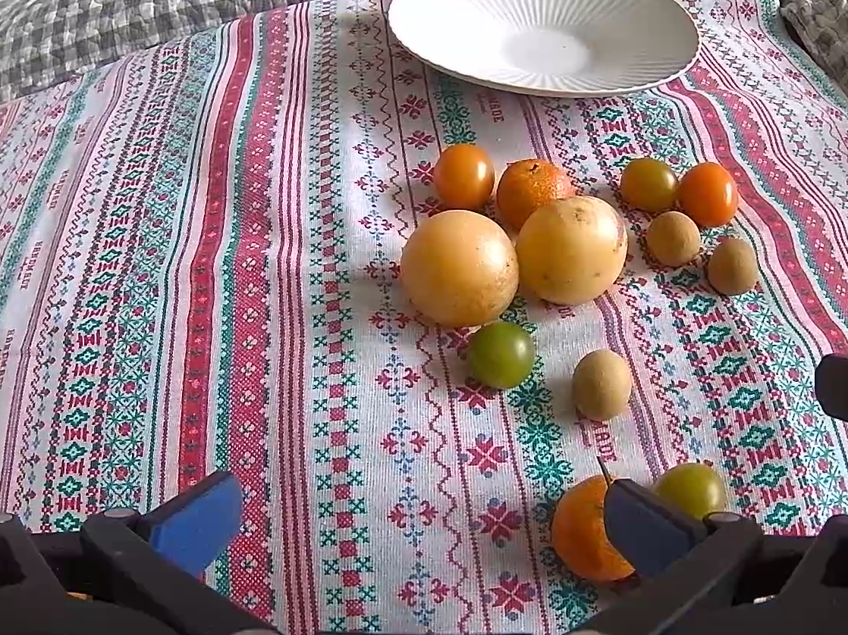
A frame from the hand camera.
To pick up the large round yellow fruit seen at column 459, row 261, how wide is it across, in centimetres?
About 4.9 centimetres.
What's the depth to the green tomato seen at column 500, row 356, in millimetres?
About 229 millimetres.
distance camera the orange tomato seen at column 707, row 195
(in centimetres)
About 26.0 centimetres.
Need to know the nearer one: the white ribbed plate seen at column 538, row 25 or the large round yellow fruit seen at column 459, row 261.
The large round yellow fruit.
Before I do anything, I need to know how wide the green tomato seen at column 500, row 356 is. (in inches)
About 1.1 inches.
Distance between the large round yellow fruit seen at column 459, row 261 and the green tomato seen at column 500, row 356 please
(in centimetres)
About 4.2 centimetres.
